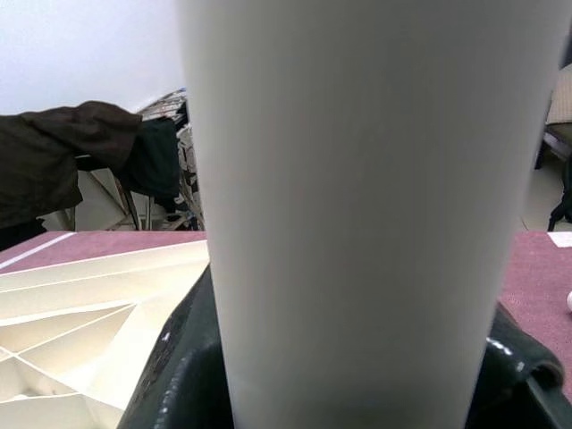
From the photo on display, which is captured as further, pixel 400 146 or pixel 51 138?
pixel 51 138

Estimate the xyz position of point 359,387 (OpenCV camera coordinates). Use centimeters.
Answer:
(1.3, 3.1, 6.4)

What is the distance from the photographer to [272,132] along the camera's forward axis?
0.052 metres

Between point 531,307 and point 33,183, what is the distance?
106.3 cm

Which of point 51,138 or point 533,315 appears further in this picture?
point 51,138

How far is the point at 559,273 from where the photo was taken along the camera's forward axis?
36.6cm

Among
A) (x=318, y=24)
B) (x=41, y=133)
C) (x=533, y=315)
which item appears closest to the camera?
(x=318, y=24)

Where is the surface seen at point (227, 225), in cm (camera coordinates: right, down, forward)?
(-1.0, 0.3, 6.2)

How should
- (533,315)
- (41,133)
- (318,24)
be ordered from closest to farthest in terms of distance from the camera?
(318,24) < (533,315) < (41,133)

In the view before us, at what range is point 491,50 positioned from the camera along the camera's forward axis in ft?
0.156

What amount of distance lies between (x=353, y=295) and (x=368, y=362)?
0.52 inches

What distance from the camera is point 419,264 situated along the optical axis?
5.7cm

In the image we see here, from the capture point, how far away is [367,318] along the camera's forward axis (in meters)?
0.059

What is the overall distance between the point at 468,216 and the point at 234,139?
3.8 cm

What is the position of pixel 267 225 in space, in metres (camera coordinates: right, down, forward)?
(-0.003, 0.002, 0.057)

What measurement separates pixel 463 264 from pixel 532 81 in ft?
0.094

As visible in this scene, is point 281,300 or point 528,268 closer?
point 281,300

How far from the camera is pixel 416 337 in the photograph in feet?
0.199

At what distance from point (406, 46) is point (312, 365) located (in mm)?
51

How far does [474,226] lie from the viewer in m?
0.057

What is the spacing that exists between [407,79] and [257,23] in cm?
2.1

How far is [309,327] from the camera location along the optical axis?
0.061 meters

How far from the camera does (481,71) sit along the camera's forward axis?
4.9cm
